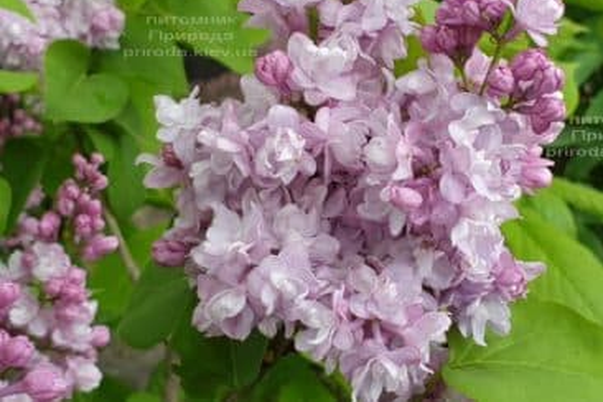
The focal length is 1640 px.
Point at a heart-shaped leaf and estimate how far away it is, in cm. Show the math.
Pixel: (79, 86)
Endpoints: (46, 56), (114, 116)
Apparent span = sqrt((114 - 46)**2 + (116 - 56)**2) = 91 px
True span ~ 3.9 cm
Depth = focal length * true span / apparent span = 1640 * 3.9 / 91 = 70.3 cm
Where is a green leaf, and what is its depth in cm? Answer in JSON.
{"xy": [574, 279], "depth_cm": 64.9}
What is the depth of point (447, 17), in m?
0.517
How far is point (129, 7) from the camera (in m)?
0.778
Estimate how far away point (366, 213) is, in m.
0.505
